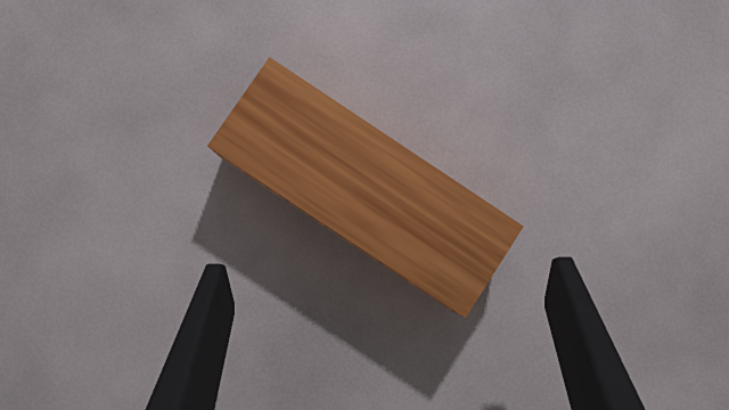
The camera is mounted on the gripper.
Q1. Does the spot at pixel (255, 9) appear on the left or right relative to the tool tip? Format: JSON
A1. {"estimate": "left"}

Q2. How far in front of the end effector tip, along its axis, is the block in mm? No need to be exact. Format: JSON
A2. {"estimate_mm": 21}

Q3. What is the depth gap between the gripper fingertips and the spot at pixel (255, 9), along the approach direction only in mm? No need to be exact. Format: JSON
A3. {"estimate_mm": 74}

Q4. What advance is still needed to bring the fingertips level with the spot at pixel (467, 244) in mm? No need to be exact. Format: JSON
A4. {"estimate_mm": 13}

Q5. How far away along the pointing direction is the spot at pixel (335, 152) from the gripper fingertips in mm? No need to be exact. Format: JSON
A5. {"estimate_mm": 27}

